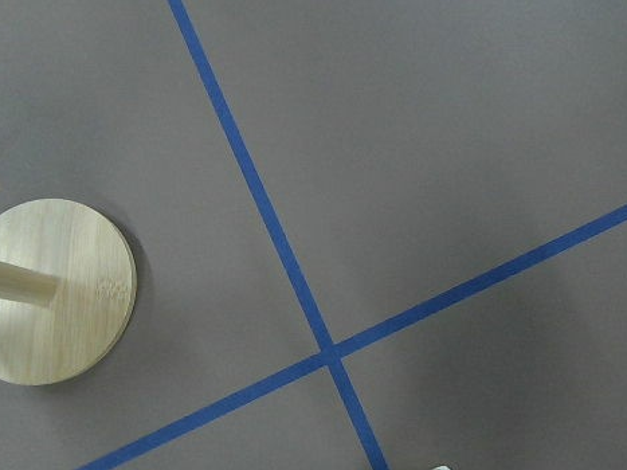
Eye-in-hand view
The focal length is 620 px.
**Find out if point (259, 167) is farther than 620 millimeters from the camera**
no

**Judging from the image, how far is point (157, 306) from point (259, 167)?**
123 millimeters

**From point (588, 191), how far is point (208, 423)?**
309 millimeters

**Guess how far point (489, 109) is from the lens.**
452 millimeters

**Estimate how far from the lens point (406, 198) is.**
446 millimeters

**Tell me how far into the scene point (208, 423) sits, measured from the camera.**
429 millimeters

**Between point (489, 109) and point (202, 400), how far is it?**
291 millimeters

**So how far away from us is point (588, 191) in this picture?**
434 millimeters

